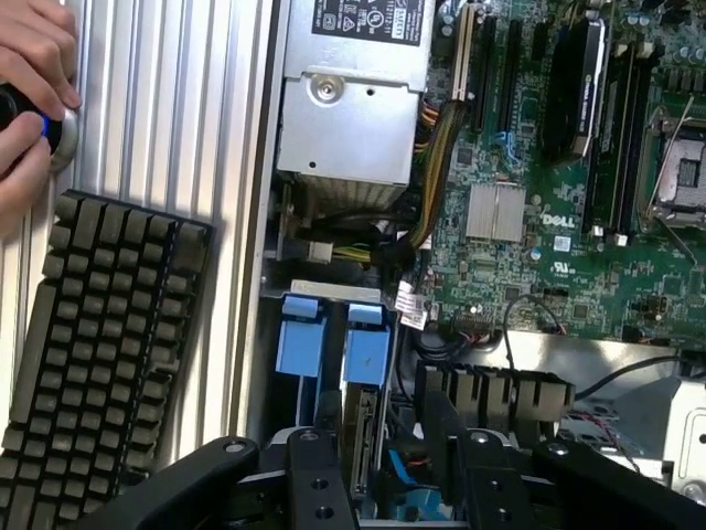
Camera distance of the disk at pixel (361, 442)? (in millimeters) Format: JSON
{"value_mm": 226}
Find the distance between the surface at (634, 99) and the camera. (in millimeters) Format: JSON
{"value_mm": 341}
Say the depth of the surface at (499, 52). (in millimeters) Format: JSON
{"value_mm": 345}
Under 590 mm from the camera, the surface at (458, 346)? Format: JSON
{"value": true}
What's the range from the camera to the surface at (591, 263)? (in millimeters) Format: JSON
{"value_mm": 355}
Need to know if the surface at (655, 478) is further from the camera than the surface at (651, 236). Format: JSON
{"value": false}
